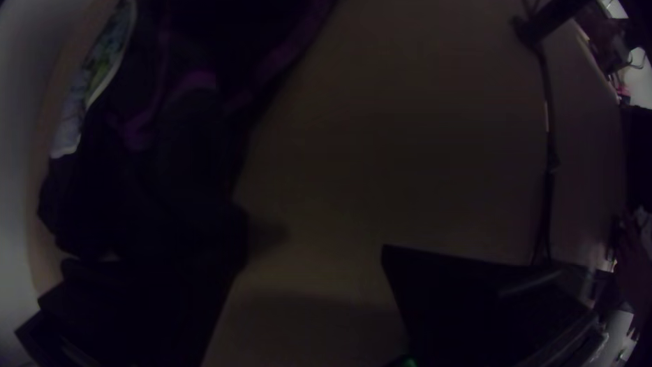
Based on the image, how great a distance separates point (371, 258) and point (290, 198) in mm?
72

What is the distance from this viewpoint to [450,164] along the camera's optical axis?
0.17 metres

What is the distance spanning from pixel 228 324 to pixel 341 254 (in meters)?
0.11

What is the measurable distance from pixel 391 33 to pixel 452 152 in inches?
4.40

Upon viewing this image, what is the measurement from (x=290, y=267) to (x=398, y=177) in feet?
0.33

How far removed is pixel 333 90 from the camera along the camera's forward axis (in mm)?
172

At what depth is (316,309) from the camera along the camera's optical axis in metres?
0.16

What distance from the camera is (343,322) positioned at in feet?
0.54

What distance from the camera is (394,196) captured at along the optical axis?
0.550 ft

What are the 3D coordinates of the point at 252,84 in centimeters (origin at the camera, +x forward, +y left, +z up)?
(16.6, 5.5, 7.5)

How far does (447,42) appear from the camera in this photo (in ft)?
0.57

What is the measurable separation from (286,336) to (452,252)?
0.481 ft

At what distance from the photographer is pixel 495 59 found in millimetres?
173

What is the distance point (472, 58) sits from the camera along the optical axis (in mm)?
173

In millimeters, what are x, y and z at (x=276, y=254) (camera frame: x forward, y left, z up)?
(166, 36, -51)

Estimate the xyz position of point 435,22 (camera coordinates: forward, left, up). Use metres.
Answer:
(0.175, -0.107, 0.154)

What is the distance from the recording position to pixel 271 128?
170 mm

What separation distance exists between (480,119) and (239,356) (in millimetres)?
291
